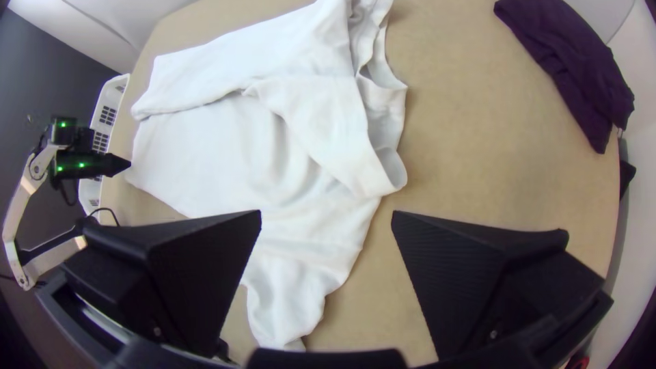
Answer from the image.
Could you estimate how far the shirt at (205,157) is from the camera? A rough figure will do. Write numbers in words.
thirty-four centimetres
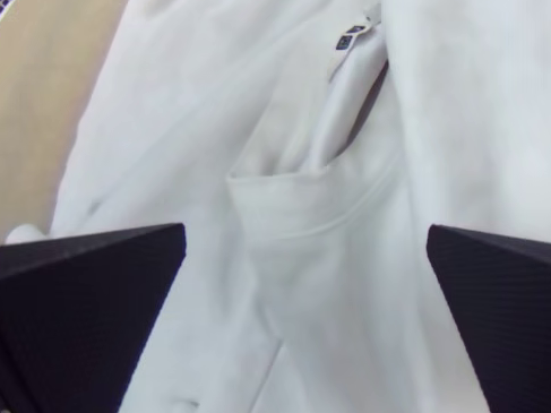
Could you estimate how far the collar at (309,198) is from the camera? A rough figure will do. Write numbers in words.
twenty centimetres
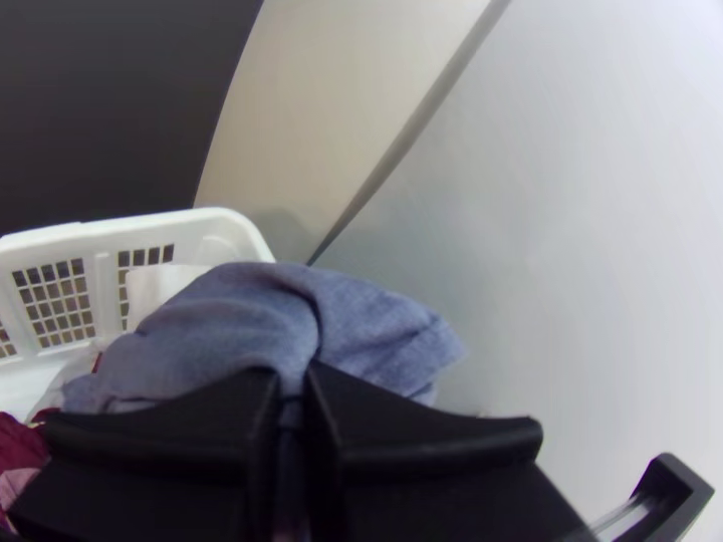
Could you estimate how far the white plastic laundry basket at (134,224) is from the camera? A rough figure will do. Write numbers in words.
thirty-four centimetres
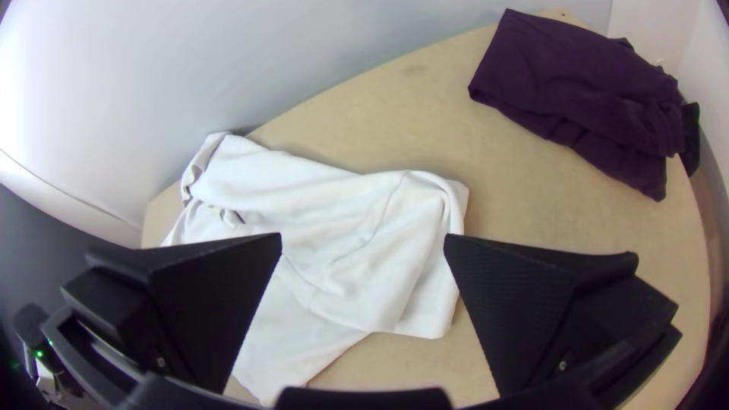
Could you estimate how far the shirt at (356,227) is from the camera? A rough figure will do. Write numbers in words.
twenty-eight centimetres
